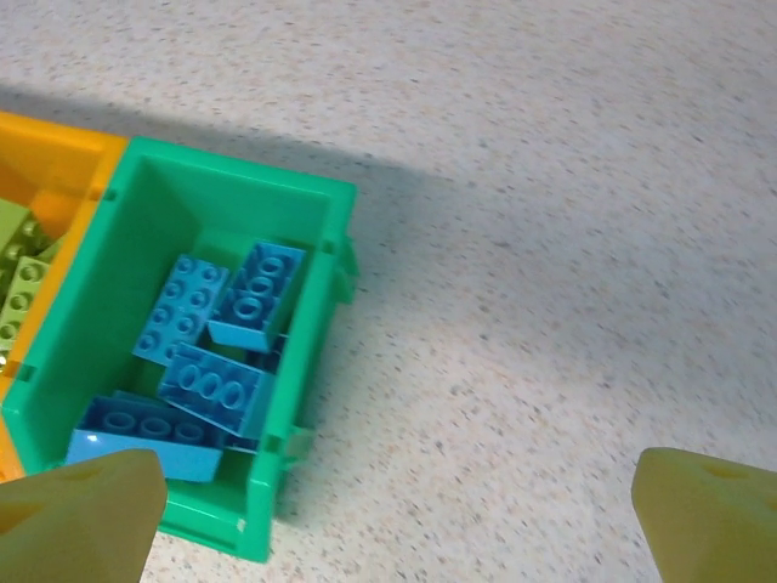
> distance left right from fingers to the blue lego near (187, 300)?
11.8 cm to the left
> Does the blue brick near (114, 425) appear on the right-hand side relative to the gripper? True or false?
false
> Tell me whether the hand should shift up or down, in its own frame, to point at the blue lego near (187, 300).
down
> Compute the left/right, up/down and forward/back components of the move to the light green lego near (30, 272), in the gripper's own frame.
19.2 cm to the left, 2.7 cm down, 16.0 cm forward
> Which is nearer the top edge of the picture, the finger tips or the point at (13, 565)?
the finger tips
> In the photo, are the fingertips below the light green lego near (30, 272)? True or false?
true
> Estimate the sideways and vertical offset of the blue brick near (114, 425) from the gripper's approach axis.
13.1 cm to the left, 8.0 cm down
